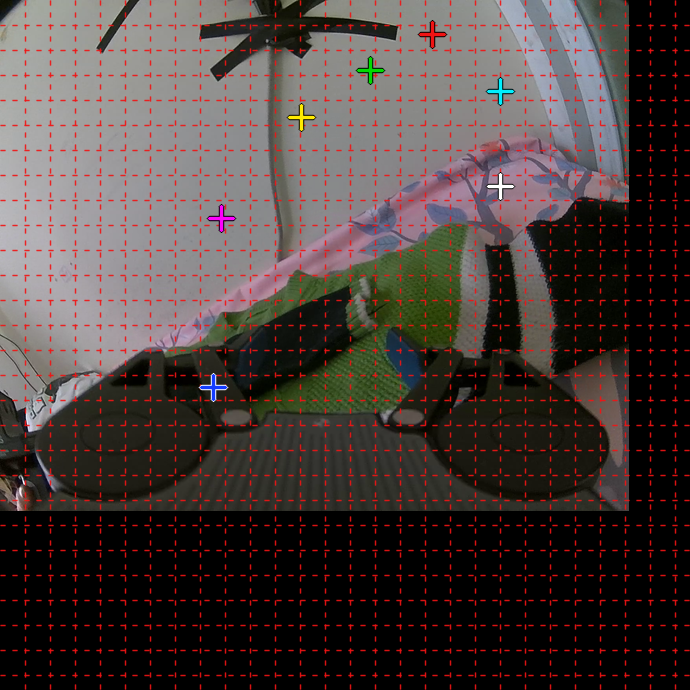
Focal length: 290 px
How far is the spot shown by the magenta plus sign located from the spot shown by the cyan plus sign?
Around 34.3 cm.
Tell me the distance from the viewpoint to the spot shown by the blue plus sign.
Around 6.6 cm.
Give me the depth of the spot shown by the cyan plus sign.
Around 23.8 cm.
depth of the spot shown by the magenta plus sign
Around 30.5 cm.
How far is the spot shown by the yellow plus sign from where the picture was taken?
Around 25.9 cm.
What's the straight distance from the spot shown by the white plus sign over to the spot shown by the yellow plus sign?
Around 19.8 cm.
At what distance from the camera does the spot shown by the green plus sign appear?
Around 23.6 cm.
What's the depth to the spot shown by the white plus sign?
Around 22.4 cm.
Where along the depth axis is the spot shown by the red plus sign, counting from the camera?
Around 21.5 cm.
